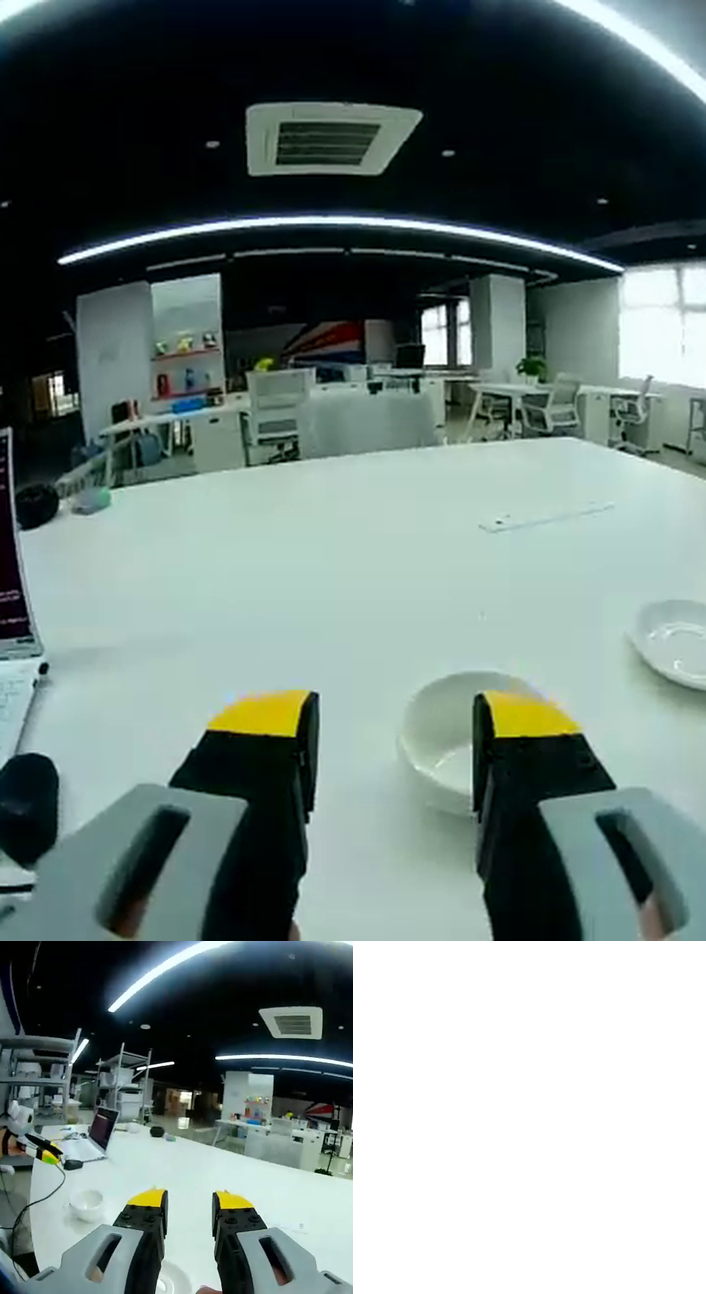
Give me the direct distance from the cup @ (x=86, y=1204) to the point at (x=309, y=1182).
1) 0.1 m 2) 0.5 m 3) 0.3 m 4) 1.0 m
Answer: 4)
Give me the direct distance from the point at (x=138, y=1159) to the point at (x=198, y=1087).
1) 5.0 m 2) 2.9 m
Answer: 1)
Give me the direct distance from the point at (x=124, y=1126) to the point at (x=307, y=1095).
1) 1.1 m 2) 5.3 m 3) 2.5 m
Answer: 2)
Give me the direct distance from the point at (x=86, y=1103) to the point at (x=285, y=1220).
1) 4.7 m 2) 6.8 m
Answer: 2)
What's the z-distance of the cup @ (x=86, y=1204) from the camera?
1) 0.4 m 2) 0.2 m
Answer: 1)
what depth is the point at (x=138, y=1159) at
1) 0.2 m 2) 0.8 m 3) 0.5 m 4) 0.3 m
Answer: 2)
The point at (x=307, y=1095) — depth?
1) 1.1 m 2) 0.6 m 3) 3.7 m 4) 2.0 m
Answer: 3)
